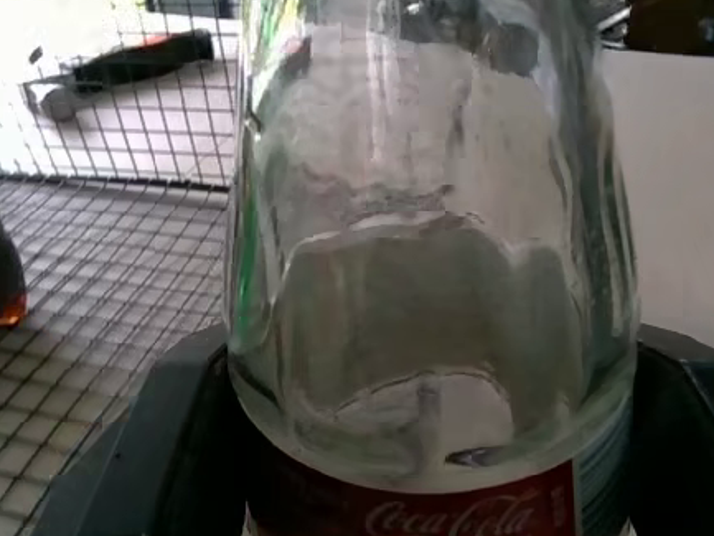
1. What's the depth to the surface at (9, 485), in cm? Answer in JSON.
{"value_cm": 20.1}
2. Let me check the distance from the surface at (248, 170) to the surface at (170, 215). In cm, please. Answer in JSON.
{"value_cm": 26.4}
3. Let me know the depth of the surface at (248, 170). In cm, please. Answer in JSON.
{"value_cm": 7.2}
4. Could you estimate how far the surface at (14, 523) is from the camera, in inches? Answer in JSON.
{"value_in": 7.5}
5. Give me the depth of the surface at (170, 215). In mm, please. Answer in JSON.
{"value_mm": 324}
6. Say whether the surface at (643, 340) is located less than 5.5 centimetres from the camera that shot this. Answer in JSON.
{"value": false}
